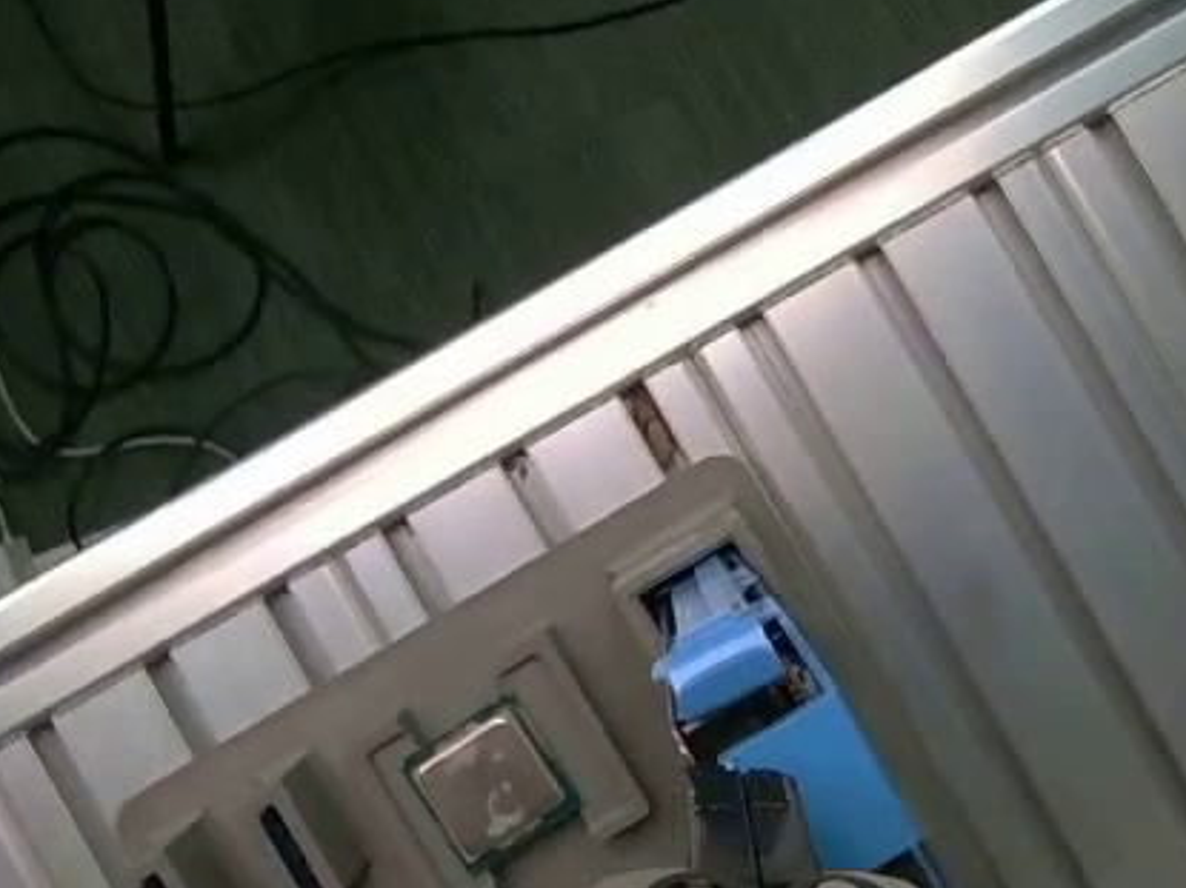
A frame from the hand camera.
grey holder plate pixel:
x=587, y=623
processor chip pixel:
x=484, y=778
